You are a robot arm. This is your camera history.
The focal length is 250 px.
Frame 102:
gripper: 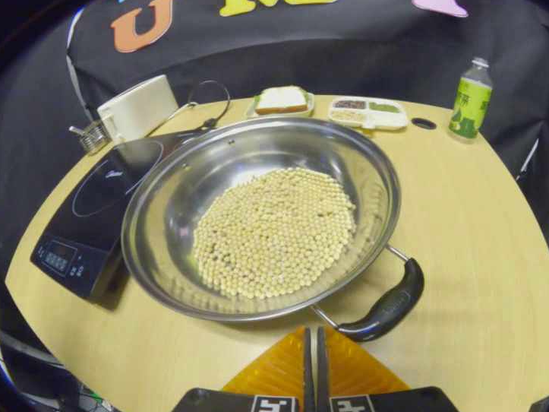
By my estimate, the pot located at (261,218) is 10.3 in from the camera.
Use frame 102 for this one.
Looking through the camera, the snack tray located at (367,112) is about 17.8 in away.
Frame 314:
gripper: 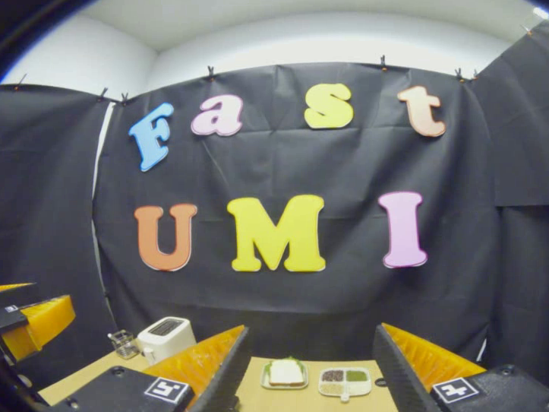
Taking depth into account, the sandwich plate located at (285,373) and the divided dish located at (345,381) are 7.2 in apart.
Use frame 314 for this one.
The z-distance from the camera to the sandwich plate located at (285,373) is 22.2 in.
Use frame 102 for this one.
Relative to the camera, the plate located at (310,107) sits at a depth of 19.4 in.
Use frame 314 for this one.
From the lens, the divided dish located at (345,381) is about 20.2 in away.
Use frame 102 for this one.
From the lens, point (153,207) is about 10.0 in away.
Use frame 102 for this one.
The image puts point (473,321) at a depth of 5.8 in.
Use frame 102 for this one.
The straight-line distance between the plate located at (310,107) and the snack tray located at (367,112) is 4.8 in.
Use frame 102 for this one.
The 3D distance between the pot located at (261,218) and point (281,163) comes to 3.6 in.
